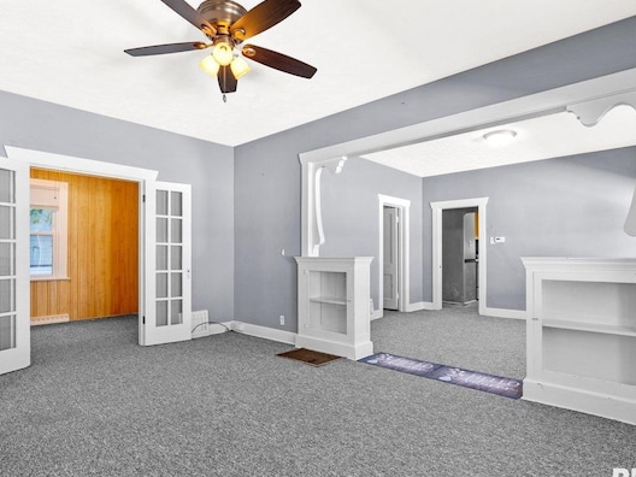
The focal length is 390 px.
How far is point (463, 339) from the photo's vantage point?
4979 mm

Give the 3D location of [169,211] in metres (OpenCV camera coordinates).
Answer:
(-1.88, -0.34, 5.03)

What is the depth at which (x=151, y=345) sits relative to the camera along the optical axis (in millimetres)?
4736

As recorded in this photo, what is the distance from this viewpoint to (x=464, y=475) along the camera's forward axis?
1.97 meters

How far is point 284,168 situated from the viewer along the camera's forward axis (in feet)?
16.5

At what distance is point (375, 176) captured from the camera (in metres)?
6.69

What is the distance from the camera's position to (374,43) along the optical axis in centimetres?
298

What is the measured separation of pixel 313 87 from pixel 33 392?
3.53m

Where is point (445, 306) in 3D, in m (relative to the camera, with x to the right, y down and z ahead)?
(2.63, 1.41, 8.04)

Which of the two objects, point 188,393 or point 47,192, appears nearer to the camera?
point 188,393

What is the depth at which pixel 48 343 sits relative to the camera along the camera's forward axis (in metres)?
4.83

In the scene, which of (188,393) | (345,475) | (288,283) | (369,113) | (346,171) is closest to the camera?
(345,475)

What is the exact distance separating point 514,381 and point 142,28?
158 inches

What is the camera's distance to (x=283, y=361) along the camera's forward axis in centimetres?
398

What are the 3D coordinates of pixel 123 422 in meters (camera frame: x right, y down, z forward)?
(-1.29, 1.22, 2.61)

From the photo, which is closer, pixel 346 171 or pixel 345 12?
pixel 345 12

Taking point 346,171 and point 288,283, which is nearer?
point 288,283

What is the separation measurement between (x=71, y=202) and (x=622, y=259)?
23.5ft

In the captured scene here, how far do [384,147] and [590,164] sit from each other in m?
3.98

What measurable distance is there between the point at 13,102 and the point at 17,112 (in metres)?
0.09

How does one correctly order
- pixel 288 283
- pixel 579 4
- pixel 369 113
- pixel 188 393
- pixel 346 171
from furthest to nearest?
pixel 346 171 > pixel 288 283 > pixel 369 113 > pixel 188 393 > pixel 579 4

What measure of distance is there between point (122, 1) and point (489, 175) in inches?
246

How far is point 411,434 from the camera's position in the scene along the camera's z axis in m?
2.41
